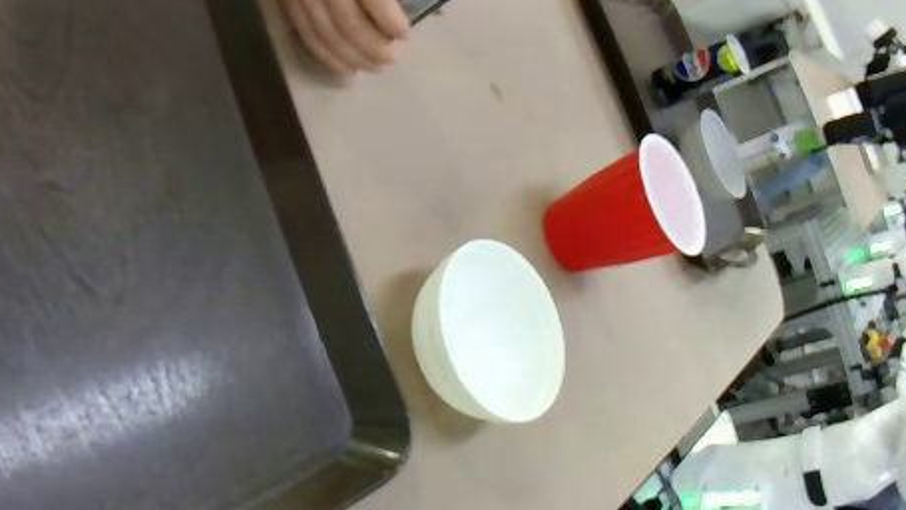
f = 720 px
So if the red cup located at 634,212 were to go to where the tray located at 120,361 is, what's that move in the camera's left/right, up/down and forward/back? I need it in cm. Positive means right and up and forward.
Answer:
(-26.9, -9.1, -23.3)
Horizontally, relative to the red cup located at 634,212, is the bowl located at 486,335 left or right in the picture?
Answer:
left
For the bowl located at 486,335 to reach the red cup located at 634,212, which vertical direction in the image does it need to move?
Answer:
up
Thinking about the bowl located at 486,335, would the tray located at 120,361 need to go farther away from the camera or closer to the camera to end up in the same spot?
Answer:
farther
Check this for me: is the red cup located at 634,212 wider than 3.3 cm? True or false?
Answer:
True
